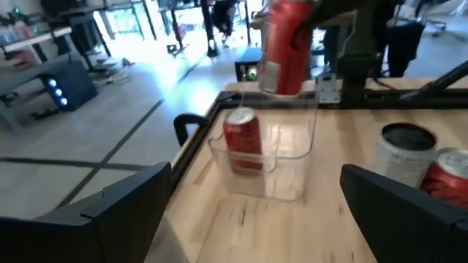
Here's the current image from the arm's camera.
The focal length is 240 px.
Between the grey-white can @ (405, 152) and the red can @ (444, 183), my fingertips are closest to the grey-white can.
